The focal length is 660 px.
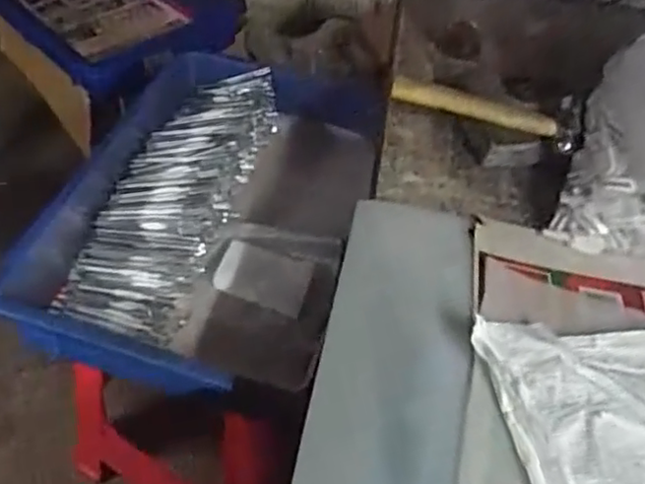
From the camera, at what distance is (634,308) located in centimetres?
47.0

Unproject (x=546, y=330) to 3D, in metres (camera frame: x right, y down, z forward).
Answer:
(0.147, 0.059, 0.440)

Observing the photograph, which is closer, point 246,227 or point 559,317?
point 559,317

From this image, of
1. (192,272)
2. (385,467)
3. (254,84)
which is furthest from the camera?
(254,84)

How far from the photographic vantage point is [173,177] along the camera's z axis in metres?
0.665

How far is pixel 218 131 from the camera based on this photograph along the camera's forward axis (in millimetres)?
714

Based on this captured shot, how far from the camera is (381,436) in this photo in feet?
1.250

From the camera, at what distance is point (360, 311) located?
1.452ft

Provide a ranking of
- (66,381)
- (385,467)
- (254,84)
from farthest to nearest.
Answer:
(66,381), (254,84), (385,467)

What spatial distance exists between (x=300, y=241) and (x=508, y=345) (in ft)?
0.891

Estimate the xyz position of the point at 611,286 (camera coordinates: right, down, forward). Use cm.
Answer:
(20.7, 3.2, 48.5)

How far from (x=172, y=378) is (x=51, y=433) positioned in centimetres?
58.4

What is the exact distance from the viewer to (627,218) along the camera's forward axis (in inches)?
18.89

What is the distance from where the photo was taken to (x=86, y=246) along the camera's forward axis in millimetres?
625

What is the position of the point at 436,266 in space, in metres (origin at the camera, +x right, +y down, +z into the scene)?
(0.081, 0.018, 0.473)

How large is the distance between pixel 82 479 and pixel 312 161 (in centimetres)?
57.9

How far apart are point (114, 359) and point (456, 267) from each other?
282 millimetres

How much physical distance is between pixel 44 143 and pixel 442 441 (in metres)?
1.321

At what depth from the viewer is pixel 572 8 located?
31.49 inches

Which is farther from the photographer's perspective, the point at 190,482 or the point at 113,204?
the point at 190,482

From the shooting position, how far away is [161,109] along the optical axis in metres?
0.797

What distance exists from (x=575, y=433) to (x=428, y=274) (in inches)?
5.45
